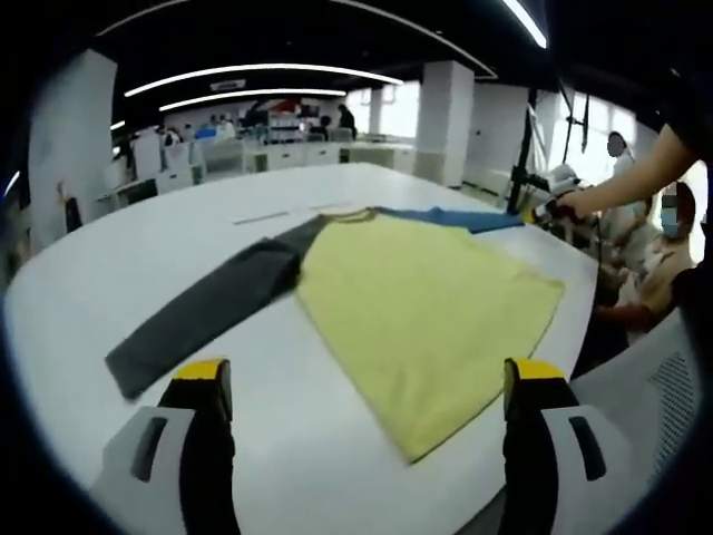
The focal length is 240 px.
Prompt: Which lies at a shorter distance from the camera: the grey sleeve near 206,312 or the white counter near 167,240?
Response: The grey sleeve.

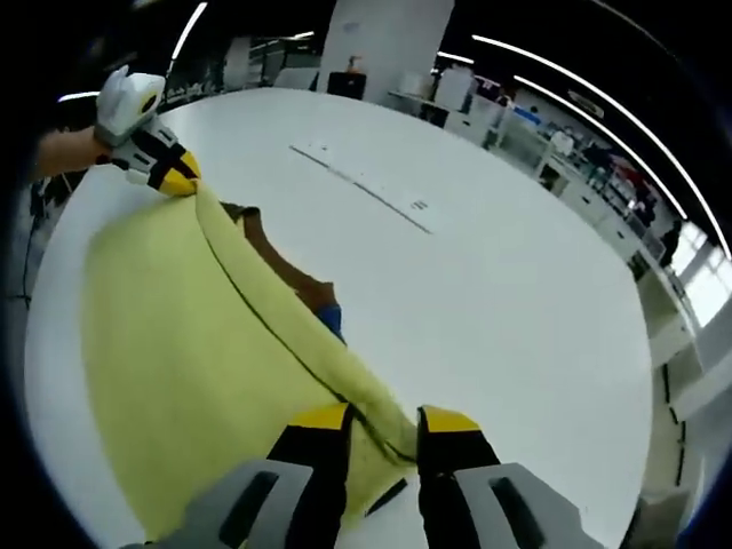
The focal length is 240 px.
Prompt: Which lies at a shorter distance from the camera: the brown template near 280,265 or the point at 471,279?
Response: The brown template near 280,265.

